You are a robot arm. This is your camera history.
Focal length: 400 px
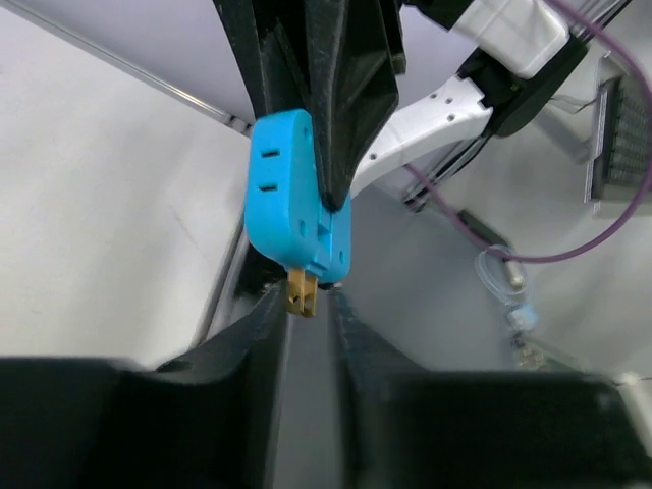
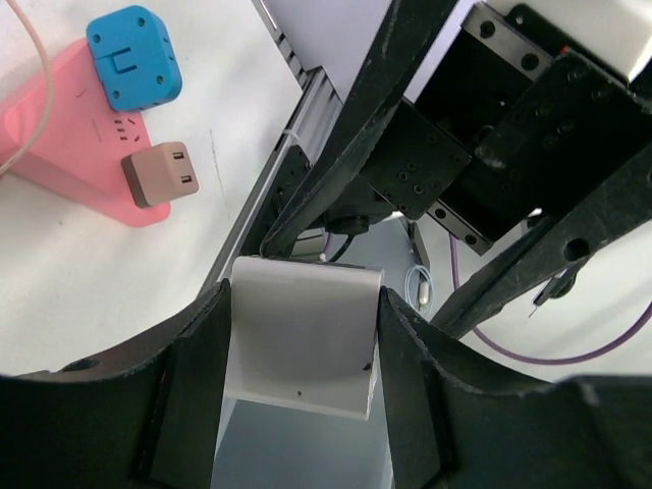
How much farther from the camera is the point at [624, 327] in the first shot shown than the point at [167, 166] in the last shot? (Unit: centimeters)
83.0 cm

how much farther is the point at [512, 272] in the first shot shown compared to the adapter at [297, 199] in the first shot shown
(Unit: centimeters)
~69.5 cm

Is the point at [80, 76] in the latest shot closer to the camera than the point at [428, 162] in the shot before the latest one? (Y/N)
Y

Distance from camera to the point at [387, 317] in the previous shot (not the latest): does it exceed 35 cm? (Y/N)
Y

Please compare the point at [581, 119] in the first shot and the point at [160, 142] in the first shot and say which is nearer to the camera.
the point at [160, 142] in the first shot

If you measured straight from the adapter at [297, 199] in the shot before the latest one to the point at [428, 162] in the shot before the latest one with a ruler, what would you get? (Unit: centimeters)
~65.4 cm

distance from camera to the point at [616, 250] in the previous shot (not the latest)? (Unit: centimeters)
~94.2 cm

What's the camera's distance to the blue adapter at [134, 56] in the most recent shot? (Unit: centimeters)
~28.2 cm

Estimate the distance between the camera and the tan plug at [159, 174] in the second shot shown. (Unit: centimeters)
~29.1 cm

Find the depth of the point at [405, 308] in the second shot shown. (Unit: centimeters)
~11.8 cm

